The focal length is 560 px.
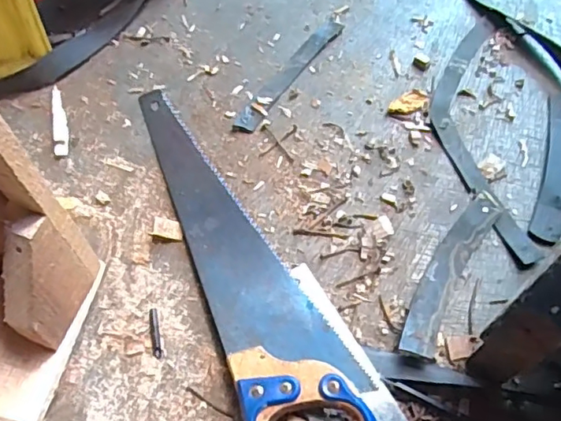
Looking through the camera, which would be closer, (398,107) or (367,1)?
(398,107)

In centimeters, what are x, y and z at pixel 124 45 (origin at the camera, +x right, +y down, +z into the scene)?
(-20.4, -21.6, 74.0)

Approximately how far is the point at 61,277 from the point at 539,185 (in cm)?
51.6

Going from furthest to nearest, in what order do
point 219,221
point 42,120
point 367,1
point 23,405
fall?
point 367,1 > point 42,120 > point 219,221 > point 23,405

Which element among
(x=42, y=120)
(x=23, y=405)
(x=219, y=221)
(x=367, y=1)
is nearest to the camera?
(x=23, y=405)

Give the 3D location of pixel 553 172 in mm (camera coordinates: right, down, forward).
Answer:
(312, -44, 646)

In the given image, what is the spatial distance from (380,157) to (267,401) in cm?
31.0

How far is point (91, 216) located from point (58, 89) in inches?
7.41

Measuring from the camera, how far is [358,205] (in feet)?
2.072

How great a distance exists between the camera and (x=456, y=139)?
0.665 meters

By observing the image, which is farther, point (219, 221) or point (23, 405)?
point (219, 221)

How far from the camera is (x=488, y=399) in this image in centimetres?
53.5

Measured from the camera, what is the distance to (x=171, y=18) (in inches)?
30.02

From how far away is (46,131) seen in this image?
67.5 cm

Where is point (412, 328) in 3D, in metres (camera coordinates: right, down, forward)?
(0.128, 0.115, 0.550)

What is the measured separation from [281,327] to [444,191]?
249mm

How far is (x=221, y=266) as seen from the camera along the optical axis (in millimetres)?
581

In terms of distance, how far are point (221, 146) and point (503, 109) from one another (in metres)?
0.346

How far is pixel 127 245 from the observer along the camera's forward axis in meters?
0.609

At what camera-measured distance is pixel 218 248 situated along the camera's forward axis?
1.941 feet

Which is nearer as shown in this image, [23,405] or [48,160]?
[23,405]

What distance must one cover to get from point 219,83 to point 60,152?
209mm

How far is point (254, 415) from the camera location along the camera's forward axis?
0.497 metres
